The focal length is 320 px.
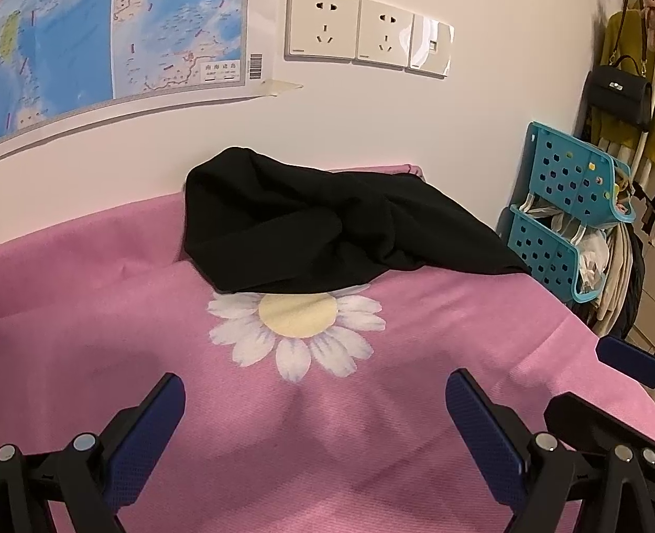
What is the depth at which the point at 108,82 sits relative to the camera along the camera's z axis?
0.21 metres

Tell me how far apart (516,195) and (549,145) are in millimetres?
163

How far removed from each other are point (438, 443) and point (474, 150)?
0.51 meters

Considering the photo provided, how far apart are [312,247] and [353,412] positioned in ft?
0.46

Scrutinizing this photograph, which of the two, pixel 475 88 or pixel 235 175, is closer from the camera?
pixel 235 175

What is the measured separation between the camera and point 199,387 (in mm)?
182

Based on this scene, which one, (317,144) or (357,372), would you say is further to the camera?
(317,144)

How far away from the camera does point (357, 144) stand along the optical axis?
1.304 feet

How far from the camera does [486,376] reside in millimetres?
209

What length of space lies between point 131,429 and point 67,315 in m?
0.22

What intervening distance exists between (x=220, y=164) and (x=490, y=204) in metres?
0.58

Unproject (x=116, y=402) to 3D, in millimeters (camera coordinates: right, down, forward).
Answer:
(-135, 87, 159)

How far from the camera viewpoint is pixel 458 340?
237 mm

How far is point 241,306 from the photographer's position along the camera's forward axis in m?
0.25

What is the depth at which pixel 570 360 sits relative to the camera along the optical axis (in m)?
0.22

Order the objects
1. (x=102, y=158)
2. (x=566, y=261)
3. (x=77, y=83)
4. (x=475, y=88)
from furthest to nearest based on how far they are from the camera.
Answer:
(x=566, y=261) > (x=475, y=88) > (x=102, y=158) > (x=77, y=83)

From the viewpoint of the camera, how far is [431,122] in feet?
1.42

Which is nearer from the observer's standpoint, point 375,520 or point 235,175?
point 375,520

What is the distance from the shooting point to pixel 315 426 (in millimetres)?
173

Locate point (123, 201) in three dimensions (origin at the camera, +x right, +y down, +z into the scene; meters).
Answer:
(-0.217, -0.071, 0.286)

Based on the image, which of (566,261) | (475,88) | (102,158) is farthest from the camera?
(566,261)

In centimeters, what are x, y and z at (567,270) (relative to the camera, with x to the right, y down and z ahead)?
(54.0, 0.6, 56.7)

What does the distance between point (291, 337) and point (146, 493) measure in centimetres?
14.7
